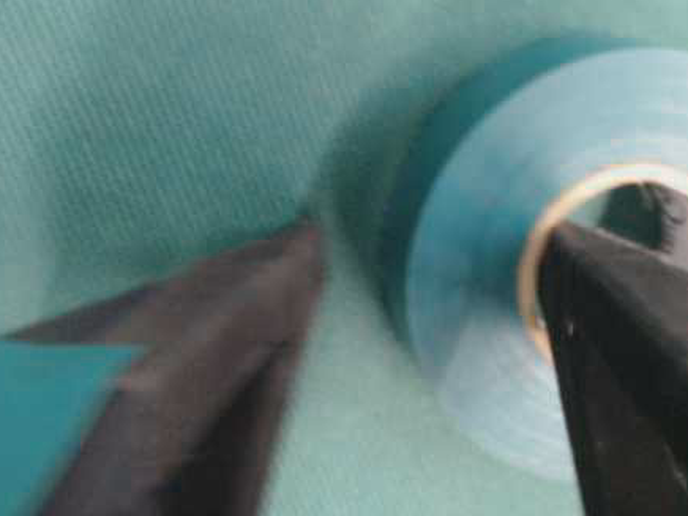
- Give the depth of the point at (466, 60) relative to the camera. Round it.
- 0.16 m
- Measure how far the point at (44, 218) and the smooth teal tape seen at (480, 246) are from each other. Round it.
- 0.07 m
- Of the point at (65, 358) and the smooth teal tape seen at (480, 246), which has the smaller depth?
- the point at (65, 358)
